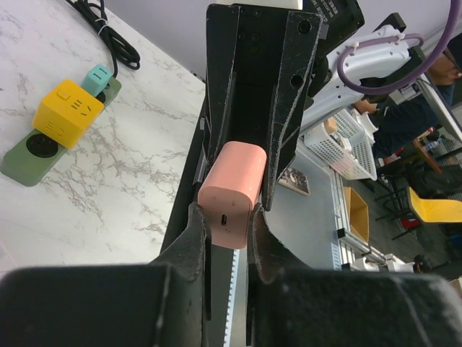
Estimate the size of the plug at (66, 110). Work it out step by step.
True span: about 7.9 cm
Opposite edges: (48, 136), (83, 89)
Span in the image = sqrt((83 - 48)^2 + (136 - 89)^2) = 59 px
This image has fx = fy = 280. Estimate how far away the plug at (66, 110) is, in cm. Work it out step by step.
Depth = focal length * true span / span in the image = 280 * 7.9 / 59 = 37.5 cm
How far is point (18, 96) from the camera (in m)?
0.420
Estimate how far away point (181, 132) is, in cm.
62.1
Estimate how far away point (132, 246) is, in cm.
43.8
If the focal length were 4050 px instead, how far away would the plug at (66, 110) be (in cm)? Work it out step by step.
Depth = focal length * true span / span in the image = 4050 * 7.9 / 59 = 542.3 cm
